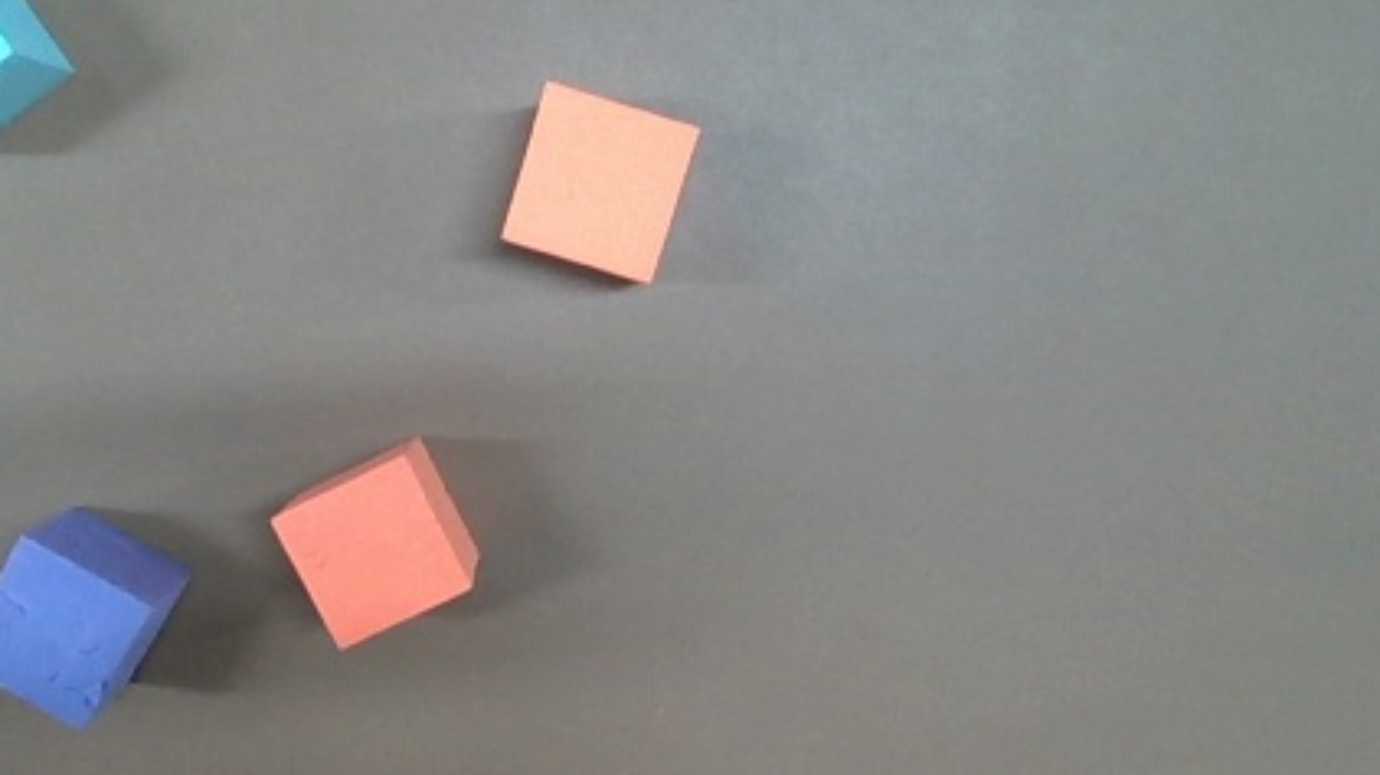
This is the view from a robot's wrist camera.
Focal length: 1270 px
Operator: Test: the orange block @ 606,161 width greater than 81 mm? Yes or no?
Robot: no
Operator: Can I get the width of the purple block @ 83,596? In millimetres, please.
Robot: 62
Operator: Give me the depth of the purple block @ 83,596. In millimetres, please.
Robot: 500
